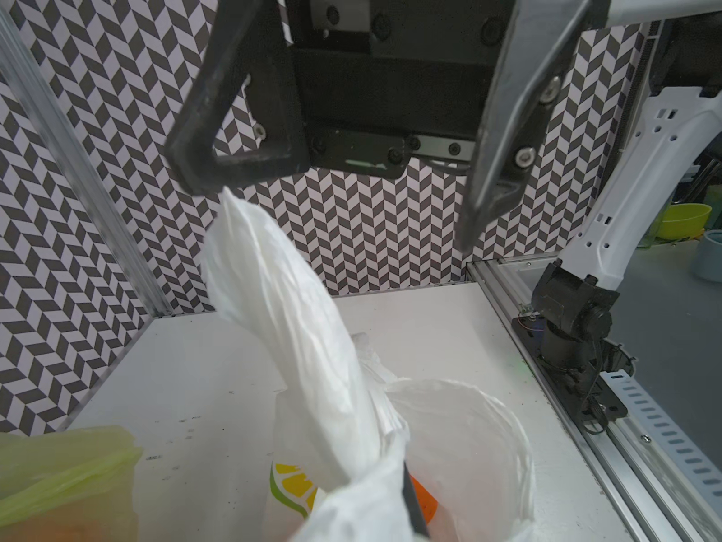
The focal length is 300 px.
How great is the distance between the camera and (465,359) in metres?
0.473

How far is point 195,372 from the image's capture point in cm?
51.6

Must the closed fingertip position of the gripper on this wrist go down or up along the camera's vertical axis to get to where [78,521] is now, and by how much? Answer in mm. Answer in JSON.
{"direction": "down", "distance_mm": 142}

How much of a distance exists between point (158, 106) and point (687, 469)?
85.6 centimetres

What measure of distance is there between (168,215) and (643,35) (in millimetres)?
886

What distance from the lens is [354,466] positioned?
70 millimetres

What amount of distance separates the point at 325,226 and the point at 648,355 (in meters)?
0.575

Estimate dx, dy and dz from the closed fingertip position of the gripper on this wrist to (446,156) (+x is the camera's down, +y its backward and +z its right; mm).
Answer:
(-104, -48, 37)

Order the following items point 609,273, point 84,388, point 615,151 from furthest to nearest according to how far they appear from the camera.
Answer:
point 615,151 → point 84,388 → point 609,273

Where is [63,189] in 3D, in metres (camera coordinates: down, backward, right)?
(-0.125, -0.525, -0.493)

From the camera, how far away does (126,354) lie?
0.576 meters

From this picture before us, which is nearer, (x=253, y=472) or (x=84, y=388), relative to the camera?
(x=253, y=472)

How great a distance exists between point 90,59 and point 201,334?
443 millimetres

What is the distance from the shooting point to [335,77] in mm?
142

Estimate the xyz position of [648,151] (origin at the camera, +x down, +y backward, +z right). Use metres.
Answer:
(-0.114, -0.308, 0.292)

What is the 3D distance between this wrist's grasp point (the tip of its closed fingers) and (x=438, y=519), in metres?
0.147

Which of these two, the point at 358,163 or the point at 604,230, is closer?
the point at 358,163

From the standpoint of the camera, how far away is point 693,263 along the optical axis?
0.576m

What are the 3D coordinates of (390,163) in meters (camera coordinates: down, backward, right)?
(-0.048, -0.148, 0.015)

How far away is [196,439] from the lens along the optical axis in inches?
16.08

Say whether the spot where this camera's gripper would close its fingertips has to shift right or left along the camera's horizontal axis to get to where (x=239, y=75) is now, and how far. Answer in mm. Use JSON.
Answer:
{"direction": "left", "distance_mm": 47}

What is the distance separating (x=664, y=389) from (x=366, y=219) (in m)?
0.525

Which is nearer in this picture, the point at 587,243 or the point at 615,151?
the point at 587,243

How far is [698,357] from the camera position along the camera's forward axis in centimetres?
42.1

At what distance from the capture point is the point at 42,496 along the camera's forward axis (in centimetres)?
23.4

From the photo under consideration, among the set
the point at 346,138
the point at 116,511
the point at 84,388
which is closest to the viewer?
the point at 346,138

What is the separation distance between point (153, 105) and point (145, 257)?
284 millimetres
